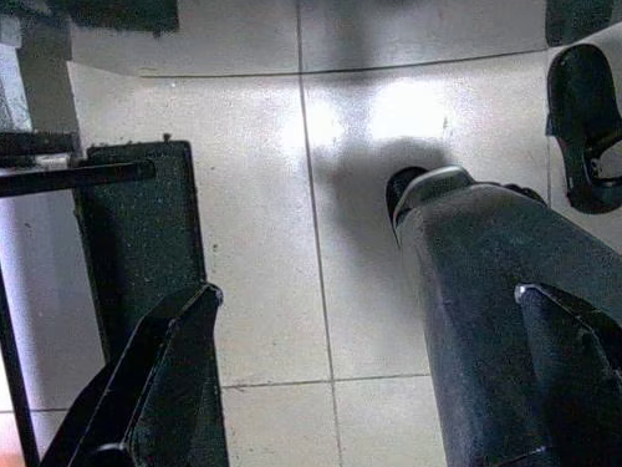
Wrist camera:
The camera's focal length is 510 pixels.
Looking through the camera, the spot at pixel 49,111 is about 24.6 in away.
Measured from the camera, the spot at pixel 61,126 is 25.0 in away.
The image puts the spot at pixel 535,287 at a depth of 4.0 in.
From the lens, the spot at pixel 474,91 is about 23.1 in away.
Between the spot at pixel 49,111 and the spot at pixel 61,126, the distance is 0.8 in.
